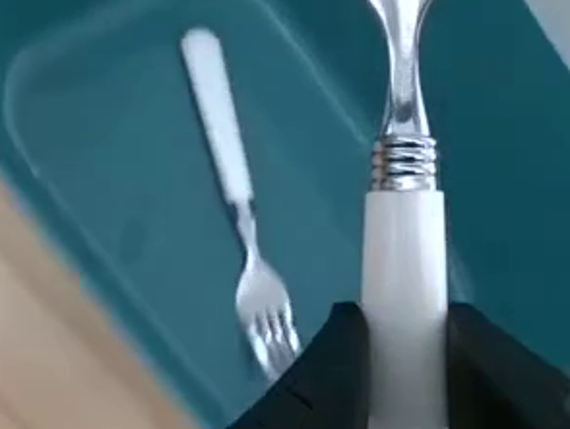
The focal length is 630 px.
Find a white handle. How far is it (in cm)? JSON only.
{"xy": [200, 45], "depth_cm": 29.2}
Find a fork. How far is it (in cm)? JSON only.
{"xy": [262, 297], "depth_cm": 28.5}
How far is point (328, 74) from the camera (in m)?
0.317
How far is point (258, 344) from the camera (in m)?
0.279
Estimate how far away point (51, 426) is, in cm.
24.7
